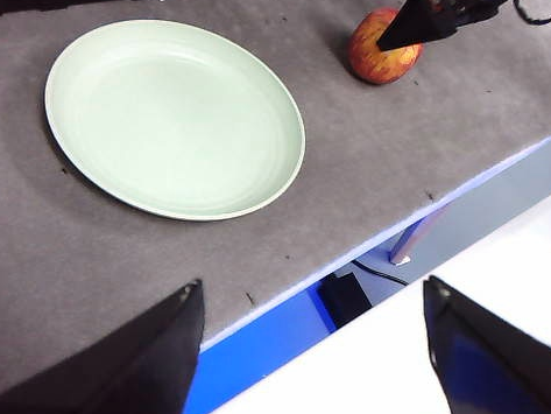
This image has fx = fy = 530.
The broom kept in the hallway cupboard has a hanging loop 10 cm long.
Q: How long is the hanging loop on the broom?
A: 10 cm
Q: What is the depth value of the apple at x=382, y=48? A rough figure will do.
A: That's 52 cm.
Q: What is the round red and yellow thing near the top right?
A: It is an apple.
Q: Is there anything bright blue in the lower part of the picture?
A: Yes, there is.
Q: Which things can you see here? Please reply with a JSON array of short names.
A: ["pale green plate", "apple", "grey tabletop", "black gripper fingers", "table leg", "black cable"]
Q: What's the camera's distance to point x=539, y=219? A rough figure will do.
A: It's about 54 cm away.
